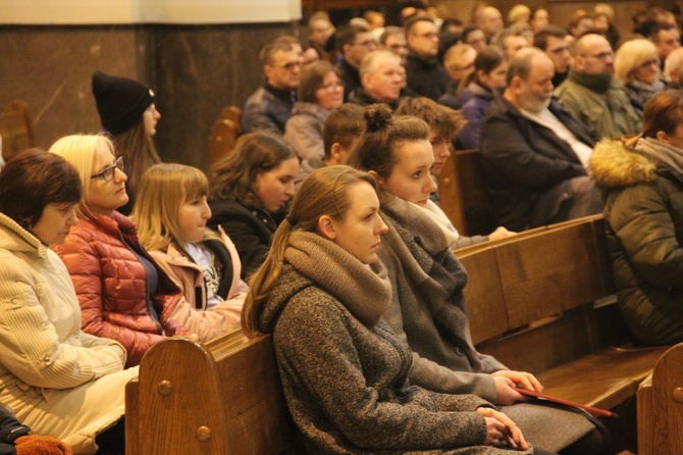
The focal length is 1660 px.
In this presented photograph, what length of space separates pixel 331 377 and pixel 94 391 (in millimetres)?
922

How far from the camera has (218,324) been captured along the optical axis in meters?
6.02

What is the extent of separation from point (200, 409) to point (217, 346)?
0.37m

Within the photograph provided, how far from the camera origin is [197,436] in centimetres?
409

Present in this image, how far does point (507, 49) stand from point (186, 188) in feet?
30.8

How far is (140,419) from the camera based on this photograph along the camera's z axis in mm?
4148

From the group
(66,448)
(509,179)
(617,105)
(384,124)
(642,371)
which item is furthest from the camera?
(617,105)

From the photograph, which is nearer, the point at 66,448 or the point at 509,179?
the point at 66,448

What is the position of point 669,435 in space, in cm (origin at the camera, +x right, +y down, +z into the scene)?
(94, 60, 478)

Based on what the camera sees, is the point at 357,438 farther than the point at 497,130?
No

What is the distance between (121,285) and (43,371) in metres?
0.96

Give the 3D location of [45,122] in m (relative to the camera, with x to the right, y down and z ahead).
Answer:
(-2.41, -0.85, 13.52)

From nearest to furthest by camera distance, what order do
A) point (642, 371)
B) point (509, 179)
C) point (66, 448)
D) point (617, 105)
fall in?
point (66, 448) < point (642, 371) < point (509, 179) < point (617, 105)

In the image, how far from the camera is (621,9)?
85.3 feet

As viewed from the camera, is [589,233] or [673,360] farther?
[589,233]

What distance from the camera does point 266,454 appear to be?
4.43 metres

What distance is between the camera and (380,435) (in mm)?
4267

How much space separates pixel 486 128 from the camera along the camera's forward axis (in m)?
9.99

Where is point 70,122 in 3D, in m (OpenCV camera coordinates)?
(-2.20, -0.85, 13.48)

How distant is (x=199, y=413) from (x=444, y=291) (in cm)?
140

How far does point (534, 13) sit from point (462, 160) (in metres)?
15.7

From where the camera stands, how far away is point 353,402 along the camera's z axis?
4175mm

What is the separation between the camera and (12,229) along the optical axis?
4.68m
